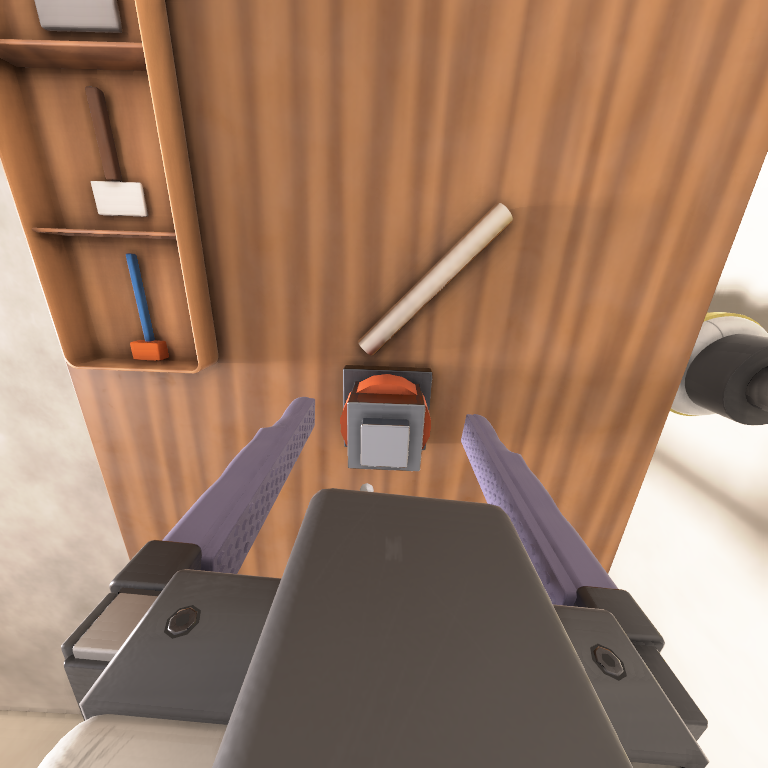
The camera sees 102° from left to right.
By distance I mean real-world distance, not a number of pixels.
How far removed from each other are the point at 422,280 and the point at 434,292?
0.050ft

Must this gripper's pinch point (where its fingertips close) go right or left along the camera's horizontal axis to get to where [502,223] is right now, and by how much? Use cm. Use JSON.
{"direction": "right", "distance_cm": 9.6}

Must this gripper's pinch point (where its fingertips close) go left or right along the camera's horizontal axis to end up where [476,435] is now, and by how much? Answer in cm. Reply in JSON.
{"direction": "right", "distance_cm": 4.1}

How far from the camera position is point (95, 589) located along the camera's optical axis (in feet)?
4.841

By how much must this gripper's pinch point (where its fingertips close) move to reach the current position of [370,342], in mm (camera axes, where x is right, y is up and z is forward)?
(-16, 59, 125)

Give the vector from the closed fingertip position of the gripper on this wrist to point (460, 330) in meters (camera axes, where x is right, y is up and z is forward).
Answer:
(0.073, 0.073, 0.138)

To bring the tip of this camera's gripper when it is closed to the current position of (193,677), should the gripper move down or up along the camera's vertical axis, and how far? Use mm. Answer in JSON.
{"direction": "down", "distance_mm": 20}

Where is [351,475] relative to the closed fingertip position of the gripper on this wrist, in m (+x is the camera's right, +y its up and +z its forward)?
(-0.042, -0.090, 0.199)

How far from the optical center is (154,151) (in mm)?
259

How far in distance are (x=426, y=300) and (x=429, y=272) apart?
0.024 metres

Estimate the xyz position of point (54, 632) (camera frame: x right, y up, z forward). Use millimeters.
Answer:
(-1708, -1288, 1590)

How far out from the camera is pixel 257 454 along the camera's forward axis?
109mm

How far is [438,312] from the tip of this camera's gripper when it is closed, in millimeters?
168

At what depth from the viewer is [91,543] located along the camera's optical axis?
137.7 centimetres

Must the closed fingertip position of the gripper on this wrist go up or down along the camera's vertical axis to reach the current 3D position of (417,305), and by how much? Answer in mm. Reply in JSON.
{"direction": "up", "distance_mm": 91}

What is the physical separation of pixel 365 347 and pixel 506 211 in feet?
0.542

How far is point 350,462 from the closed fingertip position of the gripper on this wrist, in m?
0.124

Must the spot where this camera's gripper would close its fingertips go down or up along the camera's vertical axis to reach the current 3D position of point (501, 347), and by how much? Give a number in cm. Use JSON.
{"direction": "up", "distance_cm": 5.7}

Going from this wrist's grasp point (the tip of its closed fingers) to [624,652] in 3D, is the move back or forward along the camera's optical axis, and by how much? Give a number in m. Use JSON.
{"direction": "back", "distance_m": 0.117}

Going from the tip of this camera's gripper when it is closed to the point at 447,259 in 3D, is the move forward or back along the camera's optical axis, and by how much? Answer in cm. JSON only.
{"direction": "forward", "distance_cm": 10.1}
